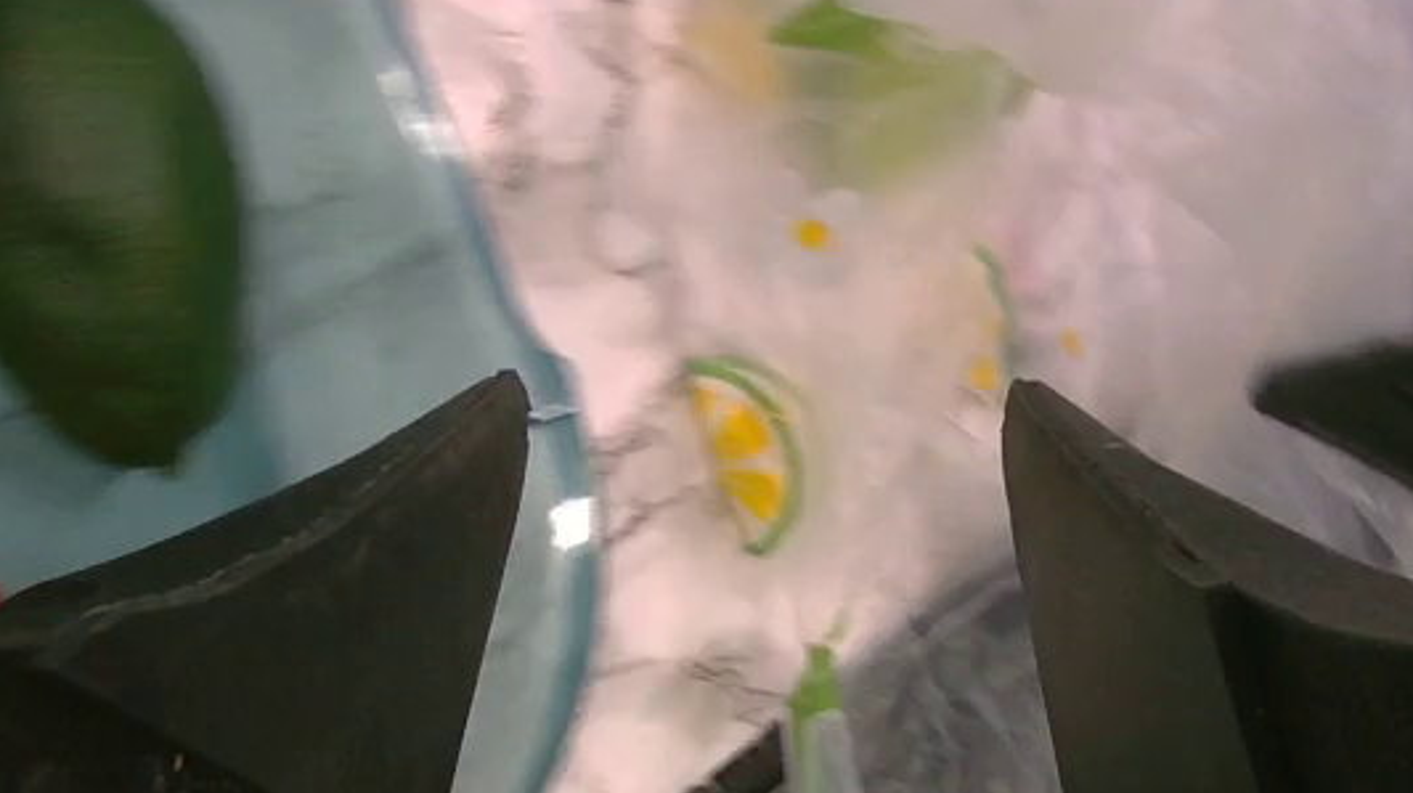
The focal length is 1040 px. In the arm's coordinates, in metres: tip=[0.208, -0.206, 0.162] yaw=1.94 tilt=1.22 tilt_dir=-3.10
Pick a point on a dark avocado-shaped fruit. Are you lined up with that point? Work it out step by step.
Dark avocado-shaped fruit: pixel (86, 237)
Where the gripper would land if lowered vertically: (396, 452)
Error right in the picture ≈ -0.076 m
Error up in the picture ≈ 0.031 m
Picture right, in the arm's axes = (cos(yaw), sin(yaw)) = (cos(1.94), sin(1.94)) = (-0.361, 0.933)
Picture up, in the arm's axes = (-sin(yaw), cos(yaw)) = (-0.933, -0.361)
Move = error right × picture right + error up × picture up = -0.076 × (-0.361, 0.933) + 0.031 × (-0.933, -0.361) = (-0.001, -0.082) m
New position = tip + move = (0.208, -0.206) + (-0.001, -0.082) = (0.207, -0.288) m
Length of the move = √((-0.001)² + (-0.082)²) = 0.082 m
Lined up (within 0.02 m)? 0.082 ≥ 0.02, so no
